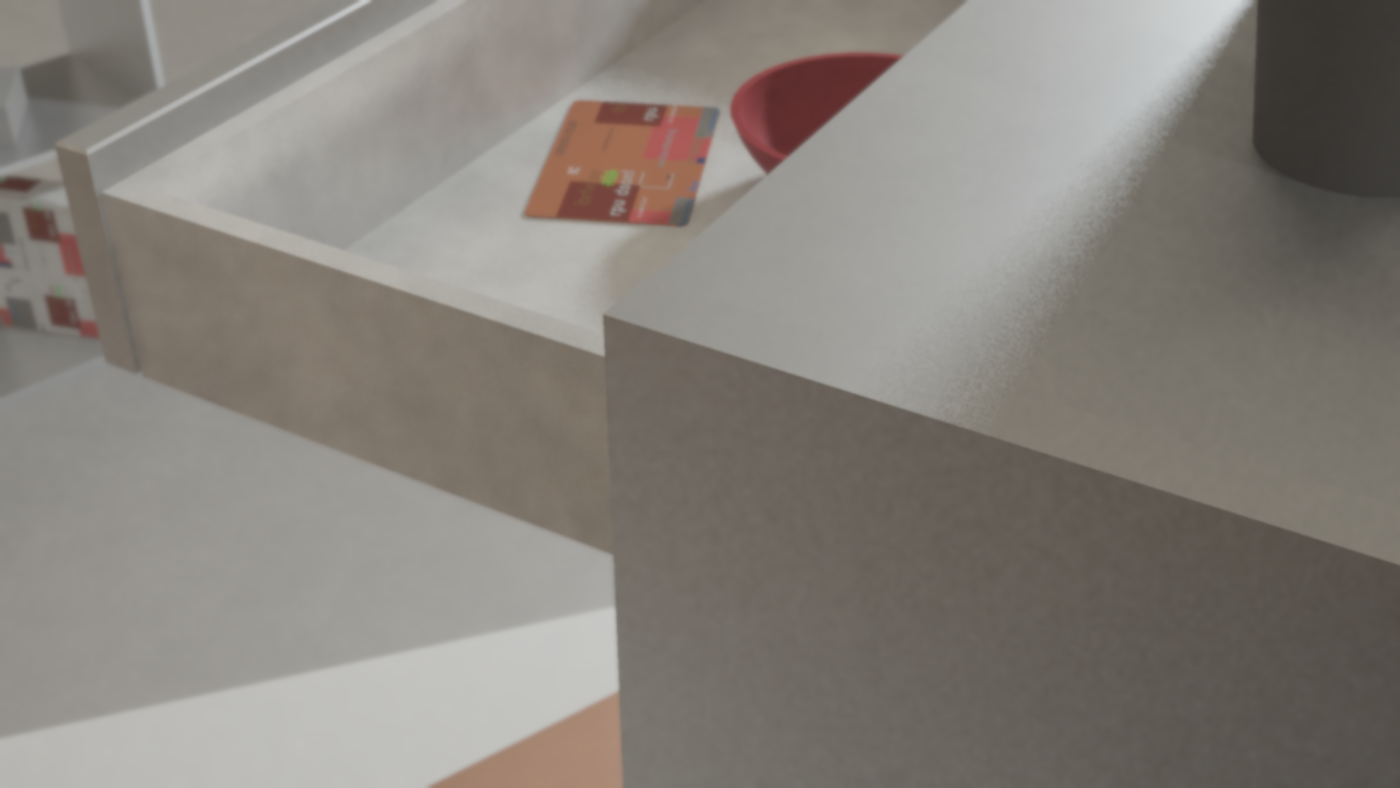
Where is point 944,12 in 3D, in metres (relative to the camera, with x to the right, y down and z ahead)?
(0.098, -0.152, 0.716)

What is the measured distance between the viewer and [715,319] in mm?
367

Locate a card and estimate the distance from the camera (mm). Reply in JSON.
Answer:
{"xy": [625, 163], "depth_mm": 610}

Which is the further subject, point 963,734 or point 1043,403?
point 963,734

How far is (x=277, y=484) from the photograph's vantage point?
223.5 centimetres

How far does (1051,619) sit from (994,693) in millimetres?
26

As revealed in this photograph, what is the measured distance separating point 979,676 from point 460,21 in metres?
0.312

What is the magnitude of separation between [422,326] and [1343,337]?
213 mm

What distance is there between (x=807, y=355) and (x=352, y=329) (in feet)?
0.483

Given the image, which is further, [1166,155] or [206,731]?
[206,731]

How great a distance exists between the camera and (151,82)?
234.6 cm

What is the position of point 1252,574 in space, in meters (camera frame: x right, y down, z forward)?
(0.098, 0.032, 0.319)

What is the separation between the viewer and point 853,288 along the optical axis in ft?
1.239

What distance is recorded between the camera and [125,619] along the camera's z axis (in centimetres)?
203.2

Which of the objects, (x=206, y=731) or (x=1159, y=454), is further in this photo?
(x=206, y=731)

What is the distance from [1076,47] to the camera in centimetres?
47.7

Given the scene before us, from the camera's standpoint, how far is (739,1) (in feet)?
2.381

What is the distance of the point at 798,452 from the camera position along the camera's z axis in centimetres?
36.1
